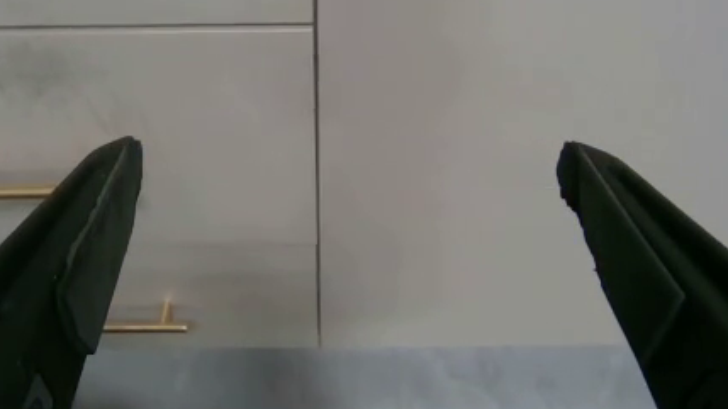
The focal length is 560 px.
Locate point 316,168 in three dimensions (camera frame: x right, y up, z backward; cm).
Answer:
(-3.6, 2.6, -40.4)

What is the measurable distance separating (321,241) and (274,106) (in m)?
0.173

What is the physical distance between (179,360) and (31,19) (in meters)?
0.560

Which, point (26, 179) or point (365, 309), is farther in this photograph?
point (365, 309)

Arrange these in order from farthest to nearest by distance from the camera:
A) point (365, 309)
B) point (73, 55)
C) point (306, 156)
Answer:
1. point (365, 309)
2. point (306, 156)
3. point (73, 55)

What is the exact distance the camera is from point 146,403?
0.704m

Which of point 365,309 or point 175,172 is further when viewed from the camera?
point 365,309

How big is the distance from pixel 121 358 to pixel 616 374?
2.135 feet

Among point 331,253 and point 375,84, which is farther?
point 331,253

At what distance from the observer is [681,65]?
34.4cm

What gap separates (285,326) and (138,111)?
1.166 ft

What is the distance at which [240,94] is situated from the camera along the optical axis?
335 millimetres

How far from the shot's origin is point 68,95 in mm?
324

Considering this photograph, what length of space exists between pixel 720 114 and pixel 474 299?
30.5 centimetres

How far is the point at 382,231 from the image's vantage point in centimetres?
48.3

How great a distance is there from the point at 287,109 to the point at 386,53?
7.4cm

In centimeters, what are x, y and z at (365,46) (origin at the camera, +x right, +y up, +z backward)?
(0.0, 9.1, -31.5)

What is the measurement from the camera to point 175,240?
0.470 metres

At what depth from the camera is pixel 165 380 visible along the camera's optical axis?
2.361 feet

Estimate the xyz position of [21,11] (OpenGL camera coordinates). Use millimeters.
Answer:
(-184, 104, -274)

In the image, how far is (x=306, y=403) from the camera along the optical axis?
71.2 cm

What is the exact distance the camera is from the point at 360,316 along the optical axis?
24.76 inches

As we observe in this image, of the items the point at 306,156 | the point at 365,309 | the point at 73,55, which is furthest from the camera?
the point at 365,309
